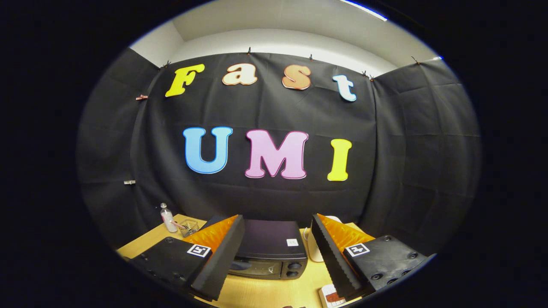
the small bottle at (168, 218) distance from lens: 45.6 cm.
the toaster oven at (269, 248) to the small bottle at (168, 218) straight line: 53.6 cm.
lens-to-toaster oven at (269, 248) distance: 30.2 cm.
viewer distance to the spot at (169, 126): 72.9 cm.
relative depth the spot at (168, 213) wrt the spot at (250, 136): -31.1 cm.
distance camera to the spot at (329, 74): 85.1 cm.
